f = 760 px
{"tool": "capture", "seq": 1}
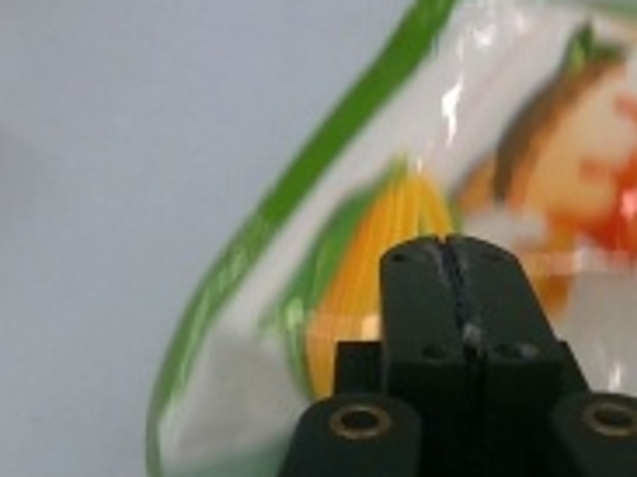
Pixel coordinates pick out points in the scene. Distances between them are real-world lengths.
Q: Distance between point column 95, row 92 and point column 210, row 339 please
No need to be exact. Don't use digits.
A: Ninety-six millimetres
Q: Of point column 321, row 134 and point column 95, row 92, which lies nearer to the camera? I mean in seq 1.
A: Point column 321, row 134
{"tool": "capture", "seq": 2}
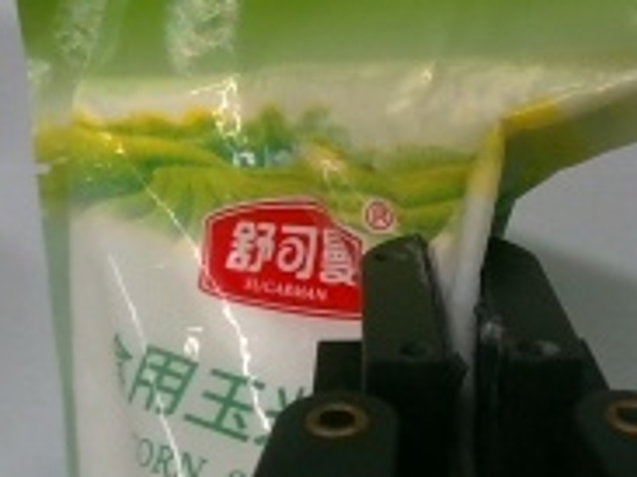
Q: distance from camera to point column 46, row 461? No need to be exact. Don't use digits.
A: Two hundred thirty millimetres
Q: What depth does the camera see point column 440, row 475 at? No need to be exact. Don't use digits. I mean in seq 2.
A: Seventy-seven millimetres
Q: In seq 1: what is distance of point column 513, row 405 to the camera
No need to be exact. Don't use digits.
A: Seventy-five millimetres
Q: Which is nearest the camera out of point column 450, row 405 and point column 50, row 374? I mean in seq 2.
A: Point column 450, row 405
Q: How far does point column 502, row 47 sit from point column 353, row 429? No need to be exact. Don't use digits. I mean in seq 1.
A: One hundred thirty-one millimetres
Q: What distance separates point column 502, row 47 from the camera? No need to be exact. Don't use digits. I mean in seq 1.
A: One hundred seventy-nine millimetres
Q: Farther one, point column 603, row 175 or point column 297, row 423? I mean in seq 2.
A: Point column 603, row 175
